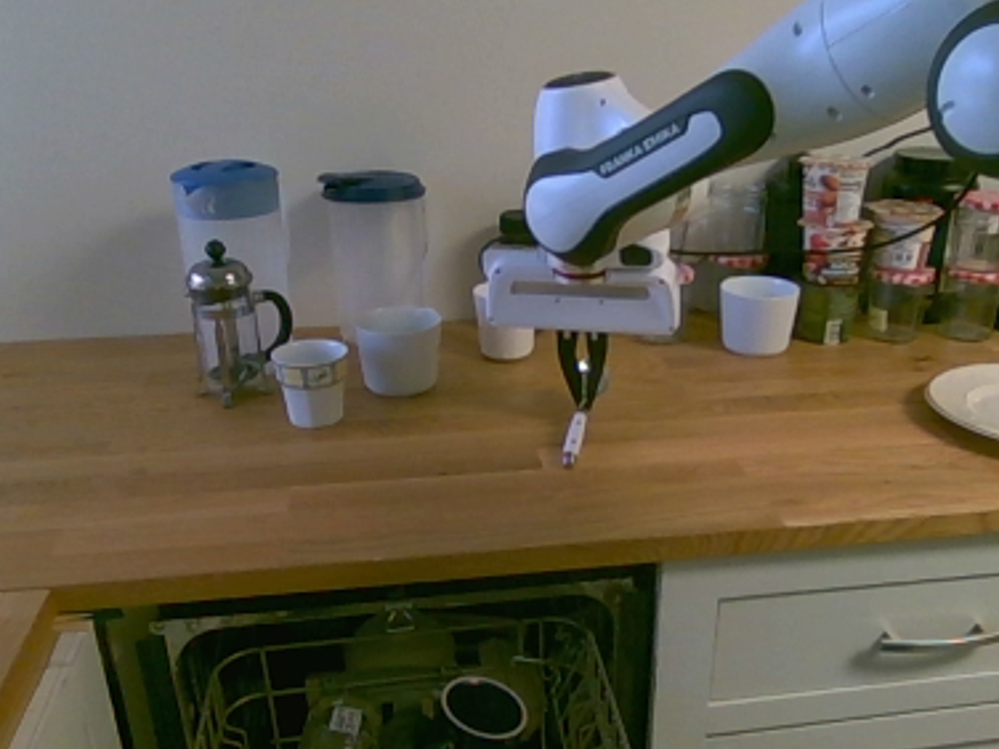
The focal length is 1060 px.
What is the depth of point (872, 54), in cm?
69.3
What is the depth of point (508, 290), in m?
1.086
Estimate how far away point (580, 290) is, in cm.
107.1
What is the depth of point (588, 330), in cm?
109.4
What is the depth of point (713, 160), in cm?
77.6
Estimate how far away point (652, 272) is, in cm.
103.3
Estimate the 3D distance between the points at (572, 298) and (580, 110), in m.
0.197
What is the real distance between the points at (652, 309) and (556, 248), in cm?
19.8
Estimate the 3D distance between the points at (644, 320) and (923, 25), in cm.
44.7
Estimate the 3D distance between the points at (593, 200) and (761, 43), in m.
0.175
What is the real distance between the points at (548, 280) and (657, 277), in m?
0.111
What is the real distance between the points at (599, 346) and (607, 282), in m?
0.077
